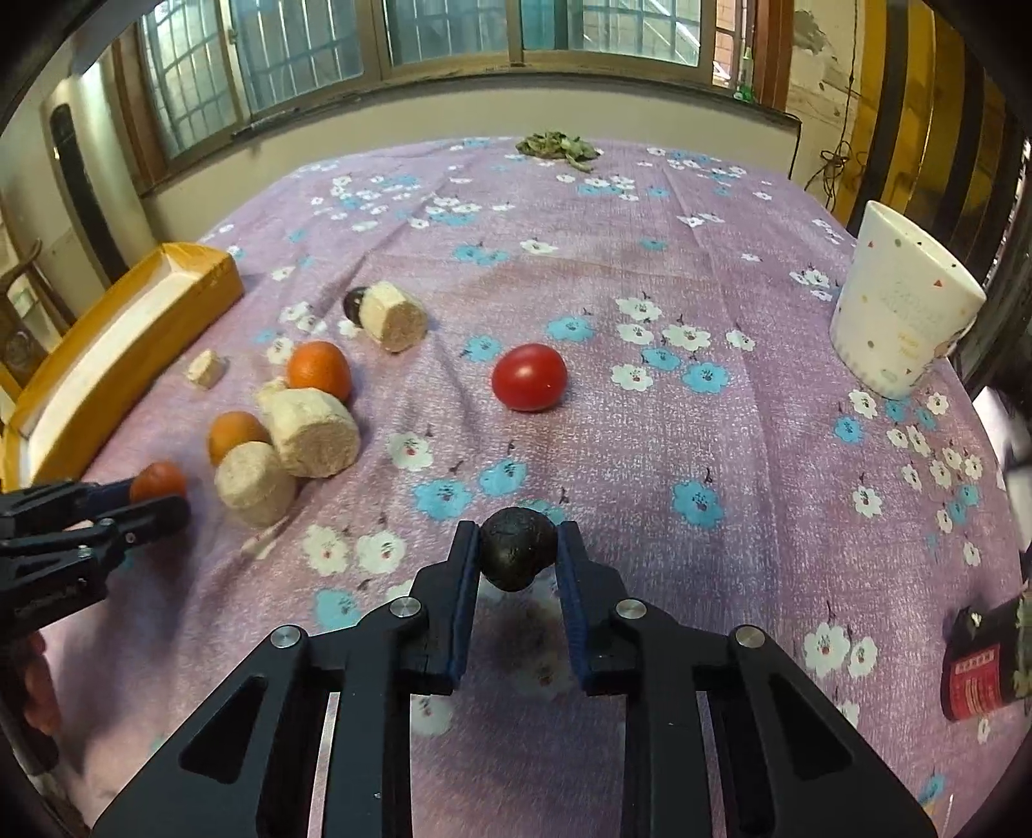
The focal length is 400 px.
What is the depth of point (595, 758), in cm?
9.2
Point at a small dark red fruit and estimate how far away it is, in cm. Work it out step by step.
Location: (528, 380)
Edges: (491, 377), (567, 377)
Size in pixels = 567 - 491 = 76 px
Actual size: about 3.2 cm
Depth = focal length * actual size / size in pixels = 400 * 3.2 / 76 = 16.8 cm
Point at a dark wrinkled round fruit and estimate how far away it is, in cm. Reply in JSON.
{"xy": [517, 539], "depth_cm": 10.8}
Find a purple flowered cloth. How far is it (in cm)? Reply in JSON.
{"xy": [718, 457], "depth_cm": 15.7}
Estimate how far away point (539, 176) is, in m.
0.37
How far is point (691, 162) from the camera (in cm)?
43.4
